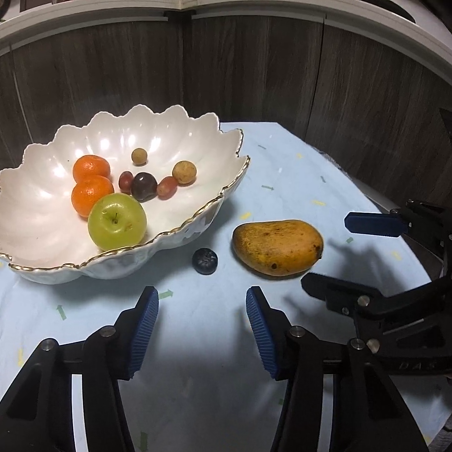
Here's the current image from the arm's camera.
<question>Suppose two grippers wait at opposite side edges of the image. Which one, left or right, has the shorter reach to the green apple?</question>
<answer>left</answer>
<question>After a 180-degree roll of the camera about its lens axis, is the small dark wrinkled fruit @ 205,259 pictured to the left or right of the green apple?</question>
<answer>left</answer>
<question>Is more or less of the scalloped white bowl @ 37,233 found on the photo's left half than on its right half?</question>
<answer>more</answer>
